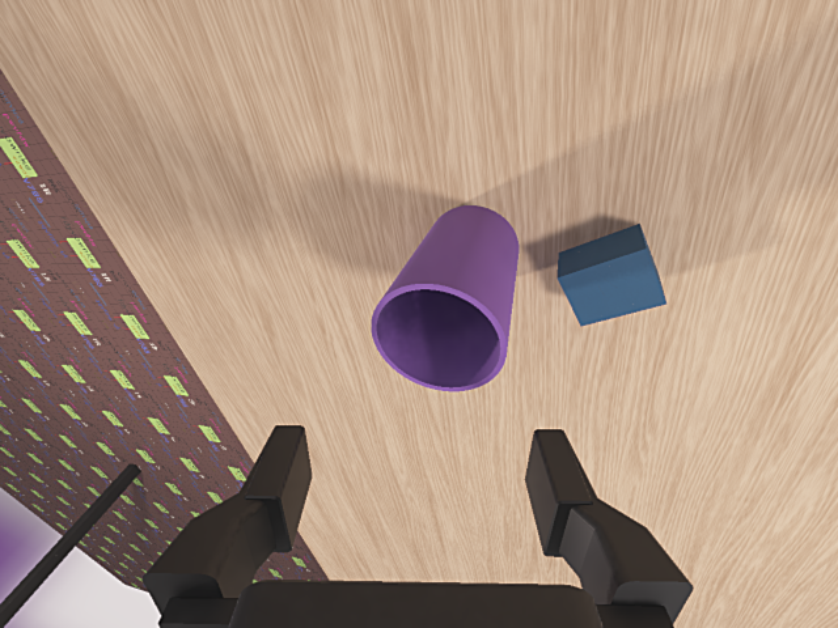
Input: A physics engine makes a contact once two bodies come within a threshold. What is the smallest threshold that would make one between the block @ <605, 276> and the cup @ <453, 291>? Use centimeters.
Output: Approx. 1.8 cm
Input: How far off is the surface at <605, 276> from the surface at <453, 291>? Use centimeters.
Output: Approx. 7.9 cm
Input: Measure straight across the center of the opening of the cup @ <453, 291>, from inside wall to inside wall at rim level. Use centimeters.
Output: Approx. 4.9 cm
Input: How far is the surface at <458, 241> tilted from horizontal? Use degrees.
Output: Approx. 87 deg
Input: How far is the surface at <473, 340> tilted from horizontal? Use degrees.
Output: Approx. 88 deg
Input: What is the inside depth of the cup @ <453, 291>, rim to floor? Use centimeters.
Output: Approx. 7.4 cm
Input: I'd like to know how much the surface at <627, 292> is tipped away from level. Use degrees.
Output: Approx. 0 deg
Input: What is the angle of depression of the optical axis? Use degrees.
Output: Approx. 49 deg
